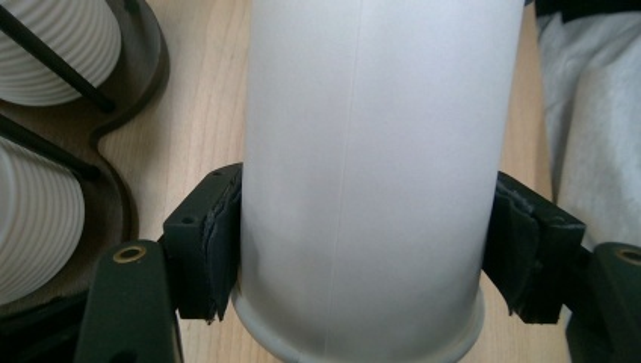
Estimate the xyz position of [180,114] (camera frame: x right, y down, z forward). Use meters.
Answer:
(-0.083, -0.040, 0.195)

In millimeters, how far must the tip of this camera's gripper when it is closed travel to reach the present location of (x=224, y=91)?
127

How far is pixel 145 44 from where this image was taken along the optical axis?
19.1 cm

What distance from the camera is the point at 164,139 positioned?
190 mm

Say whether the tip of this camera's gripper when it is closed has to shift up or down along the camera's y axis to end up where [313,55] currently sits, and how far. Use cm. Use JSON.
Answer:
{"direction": "up", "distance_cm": 2.5}

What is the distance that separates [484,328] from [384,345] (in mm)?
158

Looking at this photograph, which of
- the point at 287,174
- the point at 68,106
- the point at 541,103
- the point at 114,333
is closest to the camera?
the point at 114,333

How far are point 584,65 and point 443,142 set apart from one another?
25.7 cm

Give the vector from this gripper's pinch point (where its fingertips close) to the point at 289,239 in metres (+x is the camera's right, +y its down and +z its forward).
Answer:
(-0.016, 0.010, -0.042)

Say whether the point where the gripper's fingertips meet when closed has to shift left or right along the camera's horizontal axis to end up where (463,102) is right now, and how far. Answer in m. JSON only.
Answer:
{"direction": "right", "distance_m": 0.017}

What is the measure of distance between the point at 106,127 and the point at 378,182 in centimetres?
17.6

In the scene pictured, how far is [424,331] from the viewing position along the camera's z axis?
0.07 meters

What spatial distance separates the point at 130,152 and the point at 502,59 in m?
0.19

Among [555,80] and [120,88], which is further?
[555,80]

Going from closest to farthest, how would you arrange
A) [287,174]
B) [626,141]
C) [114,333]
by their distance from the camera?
[114,333], [287,174], [626,141]

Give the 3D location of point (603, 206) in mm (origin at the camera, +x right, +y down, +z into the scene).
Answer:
(169, 15, 194)

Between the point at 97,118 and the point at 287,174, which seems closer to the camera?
the point at 287,174

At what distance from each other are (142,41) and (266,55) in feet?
0.54

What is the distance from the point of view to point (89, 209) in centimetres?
16.5

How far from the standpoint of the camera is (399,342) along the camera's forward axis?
71 millimetres

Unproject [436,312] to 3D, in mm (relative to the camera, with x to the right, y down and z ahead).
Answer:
(25, 29, 72)

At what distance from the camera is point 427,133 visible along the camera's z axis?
6.1 cm

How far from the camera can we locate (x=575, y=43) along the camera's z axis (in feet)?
0.82

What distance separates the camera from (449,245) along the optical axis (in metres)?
0.07

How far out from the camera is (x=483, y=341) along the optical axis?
192 mm

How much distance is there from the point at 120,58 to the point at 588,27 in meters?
0.33

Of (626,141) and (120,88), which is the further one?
(626,141)
